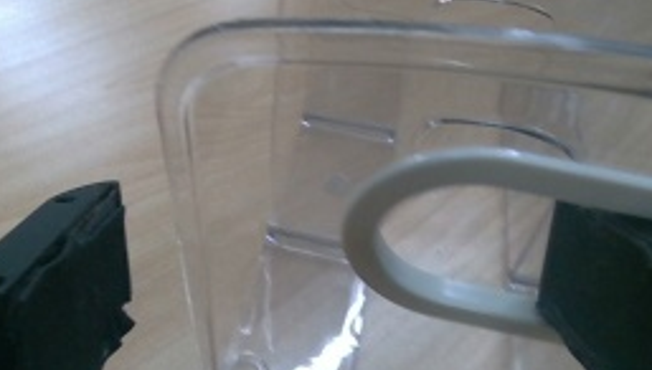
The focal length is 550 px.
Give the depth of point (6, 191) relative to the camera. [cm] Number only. 23.6
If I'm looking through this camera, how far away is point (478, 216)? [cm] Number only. 24.9
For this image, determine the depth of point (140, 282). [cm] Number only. 21.1
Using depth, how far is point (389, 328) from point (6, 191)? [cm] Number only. 17.5
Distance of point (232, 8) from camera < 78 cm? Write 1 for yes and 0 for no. 1
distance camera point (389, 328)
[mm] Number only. 207
